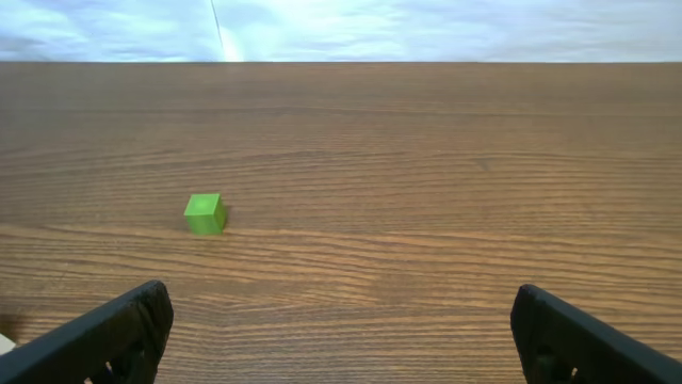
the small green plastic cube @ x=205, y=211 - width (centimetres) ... 3.6
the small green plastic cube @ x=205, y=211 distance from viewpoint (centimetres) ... 30.9
